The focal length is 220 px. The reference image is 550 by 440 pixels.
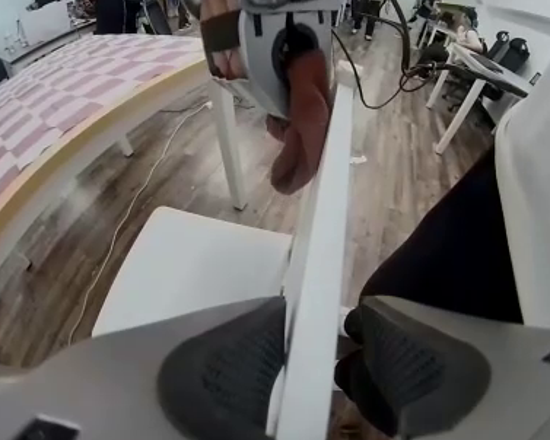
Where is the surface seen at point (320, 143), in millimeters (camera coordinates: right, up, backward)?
(35, 61, -165)

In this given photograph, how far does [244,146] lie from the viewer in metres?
1.337

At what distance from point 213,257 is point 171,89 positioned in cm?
37.6

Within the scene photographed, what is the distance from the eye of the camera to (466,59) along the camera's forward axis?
1.053 metres

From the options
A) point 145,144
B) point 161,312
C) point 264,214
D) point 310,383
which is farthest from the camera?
point 145,144

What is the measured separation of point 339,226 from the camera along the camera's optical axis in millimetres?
101

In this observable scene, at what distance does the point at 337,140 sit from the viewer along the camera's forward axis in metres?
0.132

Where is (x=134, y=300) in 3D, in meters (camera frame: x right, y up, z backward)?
(-0.316, -0.185, -0.461)

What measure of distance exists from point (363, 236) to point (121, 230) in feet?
3.950

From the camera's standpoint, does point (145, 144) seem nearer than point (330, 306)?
No

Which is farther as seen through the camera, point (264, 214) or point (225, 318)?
point (264, 214)

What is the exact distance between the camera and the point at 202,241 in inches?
21.00

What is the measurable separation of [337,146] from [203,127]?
1.522 m

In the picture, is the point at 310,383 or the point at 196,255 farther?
the point at 196,255

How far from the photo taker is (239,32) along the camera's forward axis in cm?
11.4

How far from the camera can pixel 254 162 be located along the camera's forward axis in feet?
4.158

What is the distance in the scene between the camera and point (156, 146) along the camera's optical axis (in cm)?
132.2

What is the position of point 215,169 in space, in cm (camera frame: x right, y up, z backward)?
(-34.4, 27.9, -122.7)

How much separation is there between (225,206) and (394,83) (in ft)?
8.166

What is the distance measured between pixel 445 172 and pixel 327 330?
70.11 inches

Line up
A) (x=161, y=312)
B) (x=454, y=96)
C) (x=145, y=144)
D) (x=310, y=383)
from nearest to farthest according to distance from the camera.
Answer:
(x=310, y=383) < (x=161, y=312) < (x=145, y=144) < (x=454, y=96)

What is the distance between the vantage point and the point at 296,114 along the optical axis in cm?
16.4

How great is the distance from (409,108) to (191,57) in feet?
7.162
